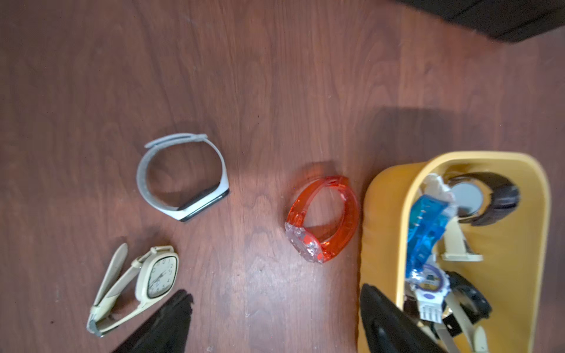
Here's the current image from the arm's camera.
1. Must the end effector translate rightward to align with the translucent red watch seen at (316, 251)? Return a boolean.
true
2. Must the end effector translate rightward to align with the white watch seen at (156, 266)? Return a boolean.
false
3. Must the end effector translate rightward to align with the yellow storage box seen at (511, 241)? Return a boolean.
true
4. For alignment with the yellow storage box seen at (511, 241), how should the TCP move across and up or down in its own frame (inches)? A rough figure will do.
9 in to the right / 2 in down.
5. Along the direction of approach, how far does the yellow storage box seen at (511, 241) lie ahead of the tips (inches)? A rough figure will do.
About 3 in.
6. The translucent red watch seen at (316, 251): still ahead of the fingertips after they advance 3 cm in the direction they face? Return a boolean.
true
